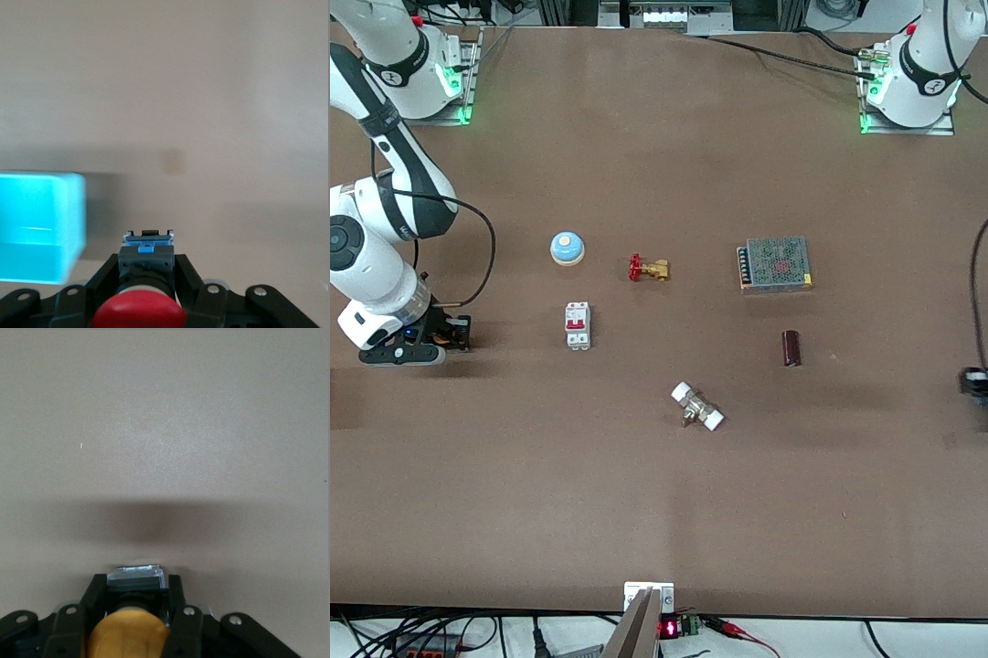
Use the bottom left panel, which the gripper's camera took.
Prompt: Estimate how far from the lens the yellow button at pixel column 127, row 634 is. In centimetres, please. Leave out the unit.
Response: 10.9

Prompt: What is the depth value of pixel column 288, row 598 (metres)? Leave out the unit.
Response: 0.189

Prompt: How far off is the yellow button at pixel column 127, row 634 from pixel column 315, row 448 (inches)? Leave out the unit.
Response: 6.5

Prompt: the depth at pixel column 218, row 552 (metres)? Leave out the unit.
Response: 0.188

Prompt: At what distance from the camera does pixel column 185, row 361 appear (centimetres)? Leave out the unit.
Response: 18.1

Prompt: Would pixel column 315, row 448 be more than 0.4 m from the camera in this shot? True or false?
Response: false

